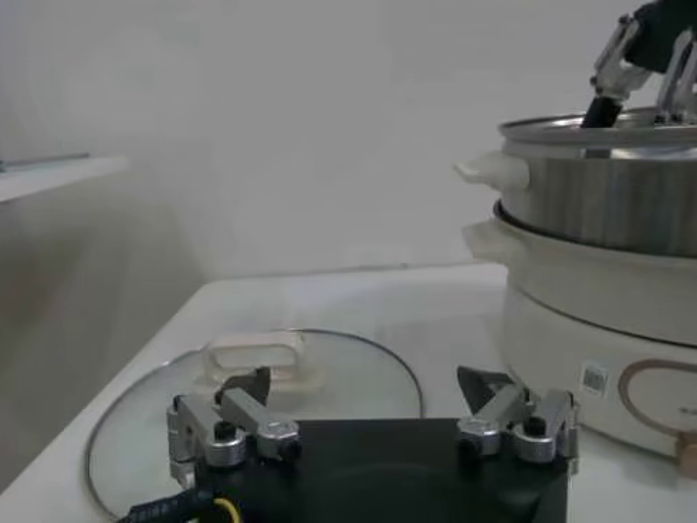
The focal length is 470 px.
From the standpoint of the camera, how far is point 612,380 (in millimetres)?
314

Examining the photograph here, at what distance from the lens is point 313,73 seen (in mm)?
662

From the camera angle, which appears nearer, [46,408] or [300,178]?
[300,178]

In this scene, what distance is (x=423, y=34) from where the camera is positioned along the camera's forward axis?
2.094 ft

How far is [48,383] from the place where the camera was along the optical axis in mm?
837

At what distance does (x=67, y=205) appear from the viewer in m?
0.738

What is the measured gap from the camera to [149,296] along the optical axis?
0.776 metres

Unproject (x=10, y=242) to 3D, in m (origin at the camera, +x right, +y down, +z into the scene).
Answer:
(-0.563, -0.032, 0.760)

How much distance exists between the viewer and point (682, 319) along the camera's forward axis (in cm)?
27.8

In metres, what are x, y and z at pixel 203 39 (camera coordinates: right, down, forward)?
(-0.205, -0.314, 0.656)

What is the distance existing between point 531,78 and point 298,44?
326 mm

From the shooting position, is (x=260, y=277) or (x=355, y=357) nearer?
(x=355, y=357)

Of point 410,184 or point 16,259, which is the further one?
point 16,259

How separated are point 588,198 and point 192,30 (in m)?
0.590

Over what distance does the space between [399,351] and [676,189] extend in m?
0.295

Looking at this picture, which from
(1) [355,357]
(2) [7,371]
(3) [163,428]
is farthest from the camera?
(2) [7,371]

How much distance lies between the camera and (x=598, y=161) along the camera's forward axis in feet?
0.933

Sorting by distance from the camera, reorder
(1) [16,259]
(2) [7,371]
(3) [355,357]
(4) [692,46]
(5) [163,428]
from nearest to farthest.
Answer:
(4) [692,46] → (5) [163,428] → (3) [355,357] → (1) [16,259] → (2) [7,371]

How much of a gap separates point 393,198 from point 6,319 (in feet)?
2.314

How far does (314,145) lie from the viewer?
2.267ft

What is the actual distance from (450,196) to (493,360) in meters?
0.311

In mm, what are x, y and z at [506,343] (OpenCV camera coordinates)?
(144, 75, 428)

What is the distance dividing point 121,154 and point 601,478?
2.376 feet
